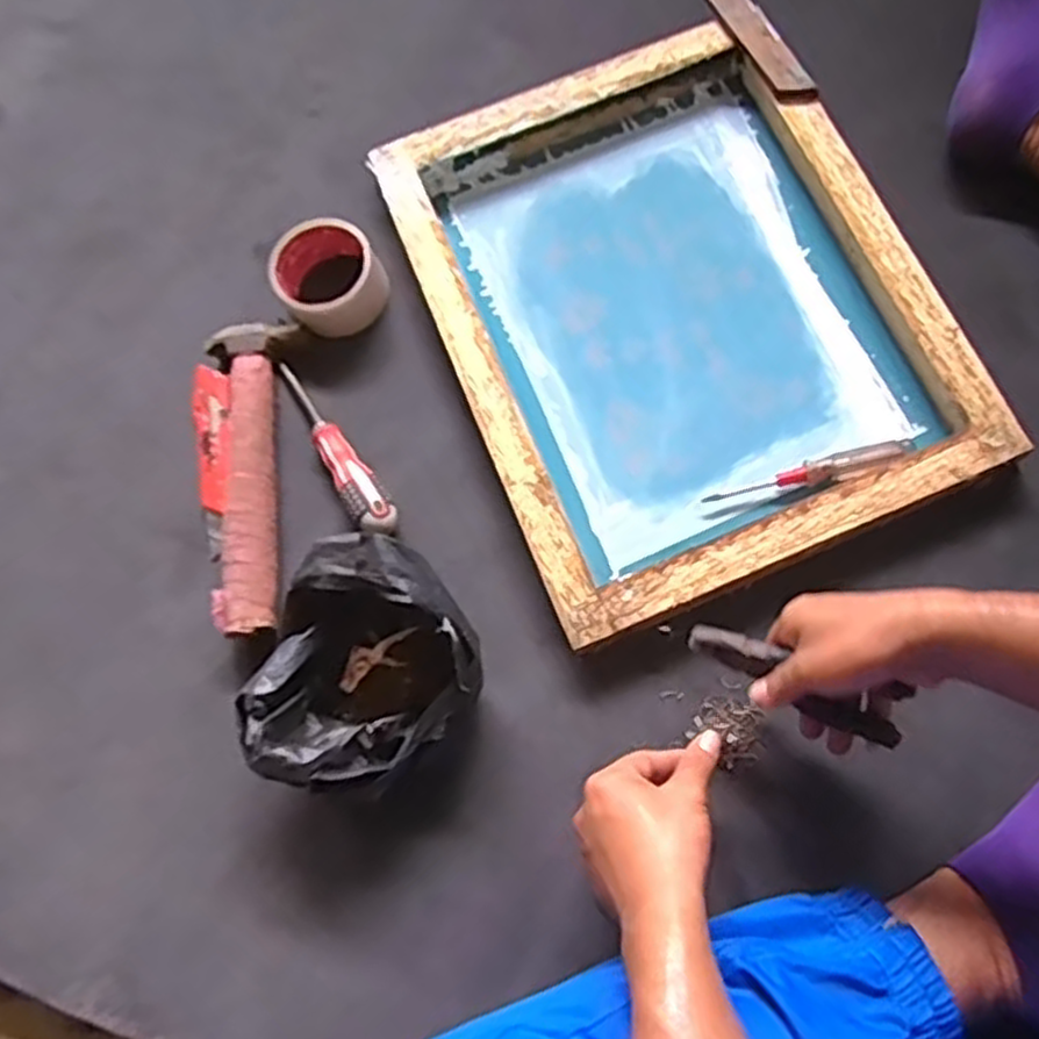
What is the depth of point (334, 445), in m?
0.699
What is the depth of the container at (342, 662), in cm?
62.2
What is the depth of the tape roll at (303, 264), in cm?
75.1
